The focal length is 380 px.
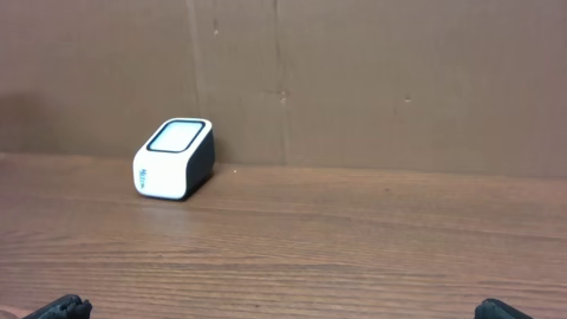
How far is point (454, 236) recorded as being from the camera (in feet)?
1.435

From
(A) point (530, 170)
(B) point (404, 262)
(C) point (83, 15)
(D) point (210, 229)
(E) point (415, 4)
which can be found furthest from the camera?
(C) point (83, 15)

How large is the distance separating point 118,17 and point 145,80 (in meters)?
0.108

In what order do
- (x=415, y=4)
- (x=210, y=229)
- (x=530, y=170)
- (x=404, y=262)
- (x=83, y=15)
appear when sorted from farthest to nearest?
(x=83, y=15) > (x=530, y=170) > (x=415, y=4) > (x=210, y=229) > (x=404, y=262)

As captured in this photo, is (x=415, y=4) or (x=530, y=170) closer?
(x=415, y=4)

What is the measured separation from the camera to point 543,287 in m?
0.351

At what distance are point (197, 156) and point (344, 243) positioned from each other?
25.7cm

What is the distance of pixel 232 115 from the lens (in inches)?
25.92

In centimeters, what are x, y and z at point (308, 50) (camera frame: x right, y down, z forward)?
(3.9, -16.4, 58.5)

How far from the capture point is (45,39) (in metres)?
0.700

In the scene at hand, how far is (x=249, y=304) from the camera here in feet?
1.167

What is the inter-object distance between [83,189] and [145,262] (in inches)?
10.28

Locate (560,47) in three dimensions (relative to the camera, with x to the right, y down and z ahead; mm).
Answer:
(364, -147, 500)

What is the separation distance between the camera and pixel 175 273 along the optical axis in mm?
406

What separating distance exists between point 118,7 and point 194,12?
0.444 ft

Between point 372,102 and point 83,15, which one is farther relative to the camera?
point 83,15

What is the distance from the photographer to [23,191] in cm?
62.1

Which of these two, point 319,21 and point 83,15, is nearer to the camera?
point 319,21

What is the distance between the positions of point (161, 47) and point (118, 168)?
0.746 feet

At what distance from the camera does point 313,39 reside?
0.578m

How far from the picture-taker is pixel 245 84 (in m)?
0.632

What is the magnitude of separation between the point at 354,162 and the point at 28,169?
0.597 m

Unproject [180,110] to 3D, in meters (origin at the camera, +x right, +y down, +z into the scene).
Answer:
(-0.181, -0.086, 0.681)
